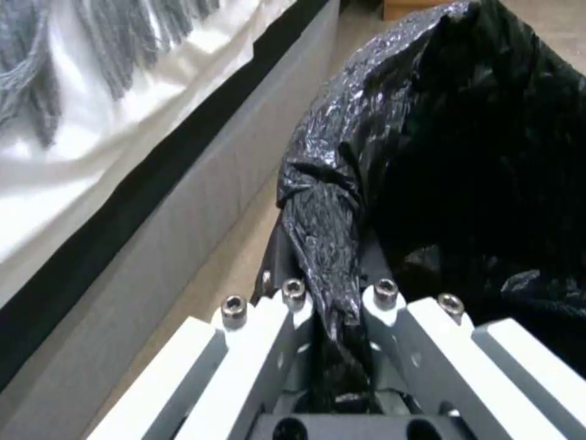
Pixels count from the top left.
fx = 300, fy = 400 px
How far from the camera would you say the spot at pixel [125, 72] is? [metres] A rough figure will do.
0.33 metres

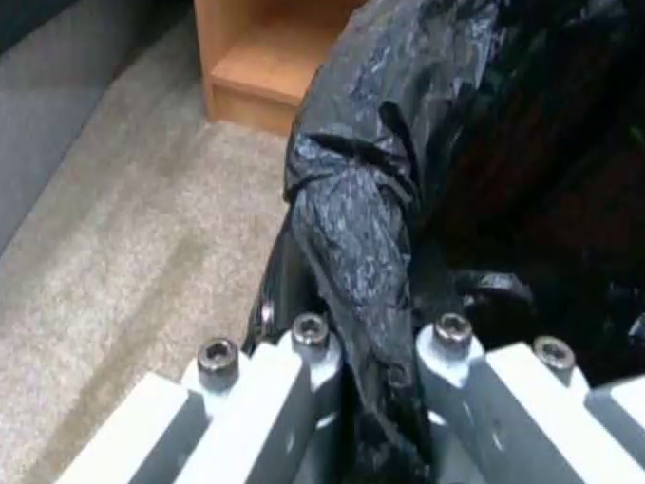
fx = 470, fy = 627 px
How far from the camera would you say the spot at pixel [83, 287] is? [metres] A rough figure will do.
0.55 metres

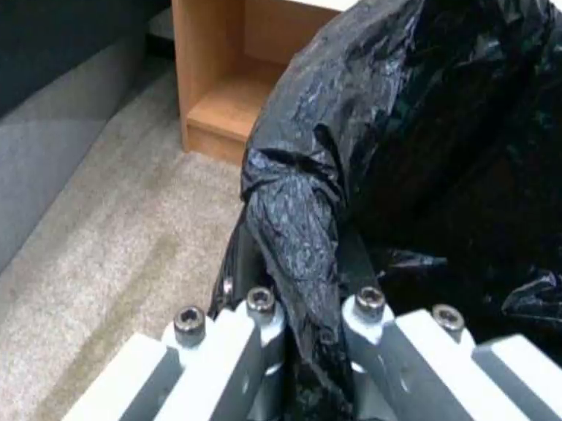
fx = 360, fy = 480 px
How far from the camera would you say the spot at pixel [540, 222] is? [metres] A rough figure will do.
0.20 metres

